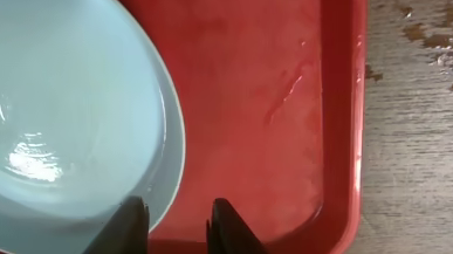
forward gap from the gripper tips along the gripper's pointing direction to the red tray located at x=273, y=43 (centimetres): 9
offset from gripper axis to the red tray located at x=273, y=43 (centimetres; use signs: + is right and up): 4, 1
